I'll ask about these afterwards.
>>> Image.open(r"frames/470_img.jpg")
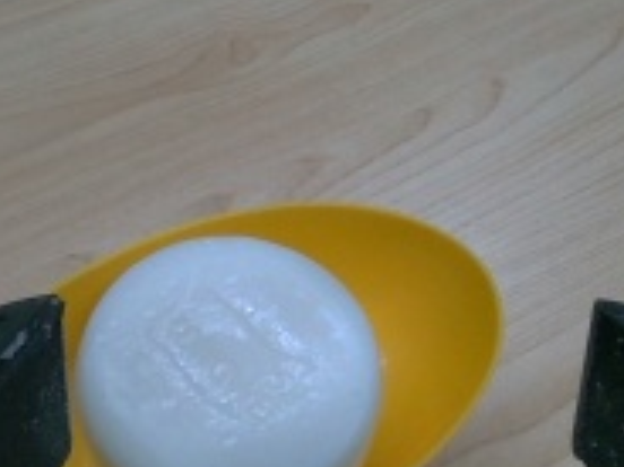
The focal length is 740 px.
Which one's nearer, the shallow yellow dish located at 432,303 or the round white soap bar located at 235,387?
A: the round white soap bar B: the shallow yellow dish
A: the round white soap bar
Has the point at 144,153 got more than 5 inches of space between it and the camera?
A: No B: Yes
B: Yes
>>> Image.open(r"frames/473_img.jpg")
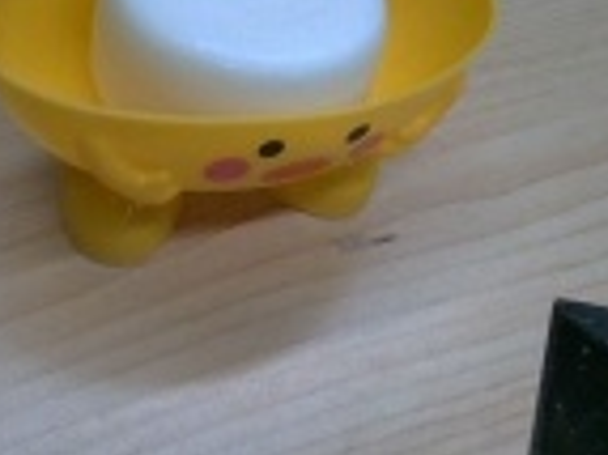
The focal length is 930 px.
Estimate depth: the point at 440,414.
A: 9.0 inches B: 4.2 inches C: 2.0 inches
A: 9.0 inches
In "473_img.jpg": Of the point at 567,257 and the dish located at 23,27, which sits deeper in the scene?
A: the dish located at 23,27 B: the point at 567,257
B: the point at 567,257
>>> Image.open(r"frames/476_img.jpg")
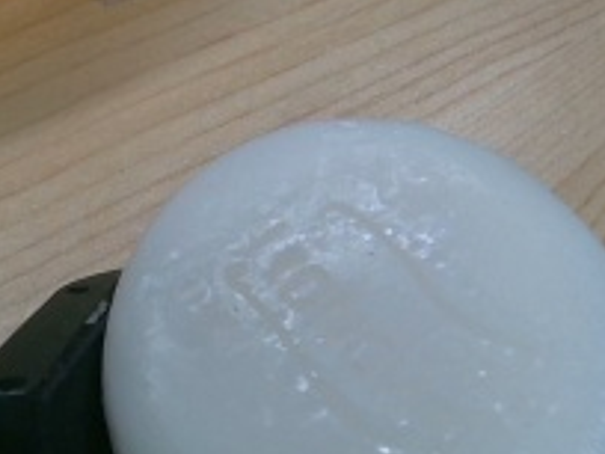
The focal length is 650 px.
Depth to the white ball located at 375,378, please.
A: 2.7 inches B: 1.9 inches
A: 2.7 inches
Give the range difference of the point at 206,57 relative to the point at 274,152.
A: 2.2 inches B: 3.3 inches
A: 2.2 inches
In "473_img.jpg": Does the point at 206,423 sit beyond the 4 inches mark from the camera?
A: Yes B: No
A: Yes
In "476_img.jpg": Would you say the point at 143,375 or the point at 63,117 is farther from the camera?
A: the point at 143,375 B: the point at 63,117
B: the point at 63,117
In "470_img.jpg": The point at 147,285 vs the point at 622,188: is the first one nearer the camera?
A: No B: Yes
B: Yes
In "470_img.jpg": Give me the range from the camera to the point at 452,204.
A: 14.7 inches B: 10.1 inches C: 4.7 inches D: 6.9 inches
B: 10.1 inches
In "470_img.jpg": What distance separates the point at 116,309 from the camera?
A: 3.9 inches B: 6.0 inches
B: 6.0 inches
